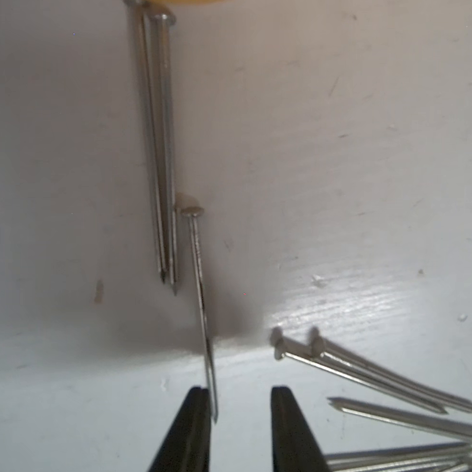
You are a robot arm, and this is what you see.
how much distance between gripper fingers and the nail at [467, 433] 100 mm
